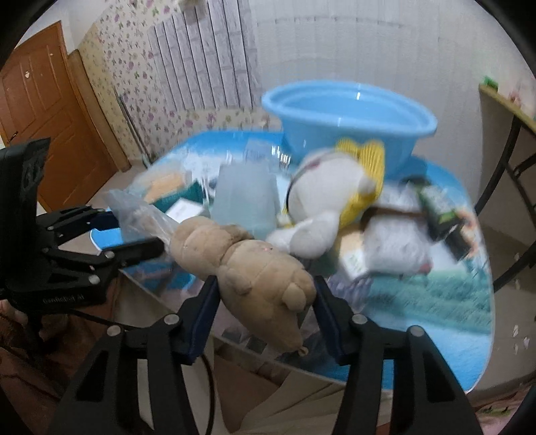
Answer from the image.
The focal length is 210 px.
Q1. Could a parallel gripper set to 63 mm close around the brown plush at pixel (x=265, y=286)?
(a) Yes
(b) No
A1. (a)

